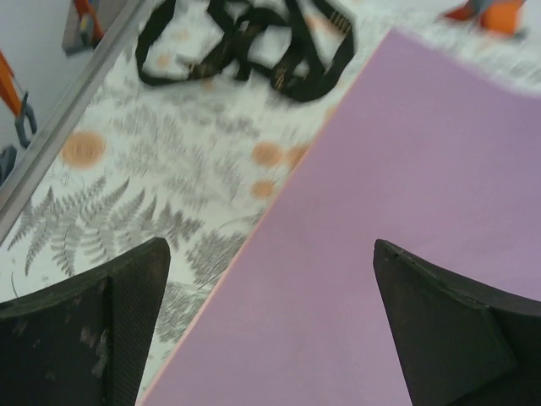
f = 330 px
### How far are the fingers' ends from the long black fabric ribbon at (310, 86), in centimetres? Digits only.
26.5

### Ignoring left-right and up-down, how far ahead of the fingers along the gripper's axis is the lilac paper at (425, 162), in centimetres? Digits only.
17.8

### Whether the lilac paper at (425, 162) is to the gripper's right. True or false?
true

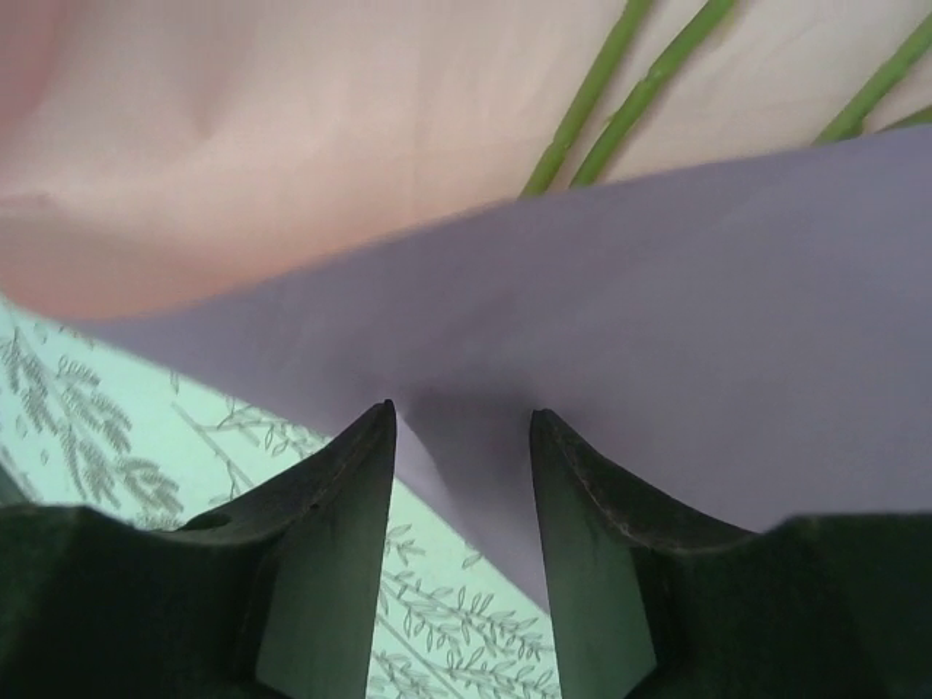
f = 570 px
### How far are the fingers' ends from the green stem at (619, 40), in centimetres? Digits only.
10.0

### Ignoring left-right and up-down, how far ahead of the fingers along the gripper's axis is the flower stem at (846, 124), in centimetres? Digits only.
3.8

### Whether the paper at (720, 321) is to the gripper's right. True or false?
true

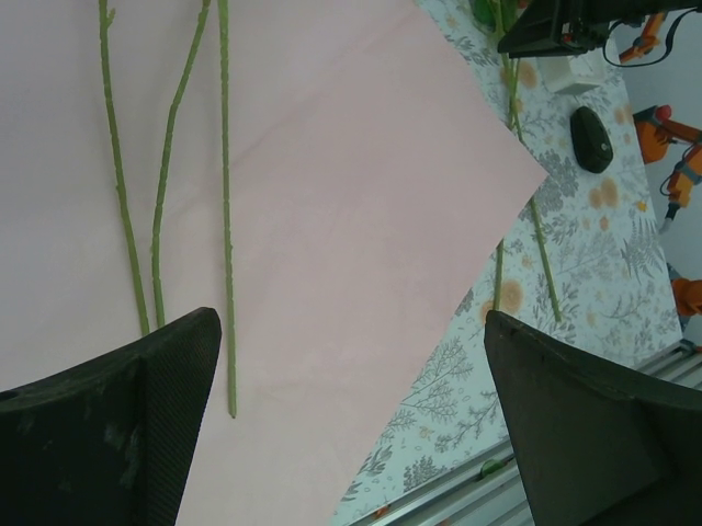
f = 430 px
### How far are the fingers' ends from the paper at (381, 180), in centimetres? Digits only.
29.7

